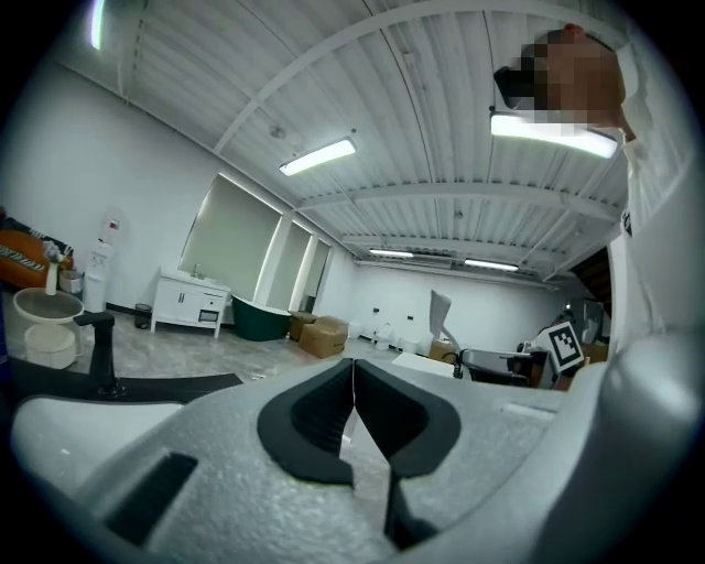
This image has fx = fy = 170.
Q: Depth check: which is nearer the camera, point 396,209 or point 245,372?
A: Point 245,372
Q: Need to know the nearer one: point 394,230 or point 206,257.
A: Point 206,257
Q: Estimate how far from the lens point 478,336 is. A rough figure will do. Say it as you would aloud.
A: Three hundred sixty-one centimetres
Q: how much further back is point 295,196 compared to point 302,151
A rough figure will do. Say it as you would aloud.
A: One hundred thirty centimetres
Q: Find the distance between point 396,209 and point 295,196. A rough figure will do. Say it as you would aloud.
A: Two hundred twelve centimetres
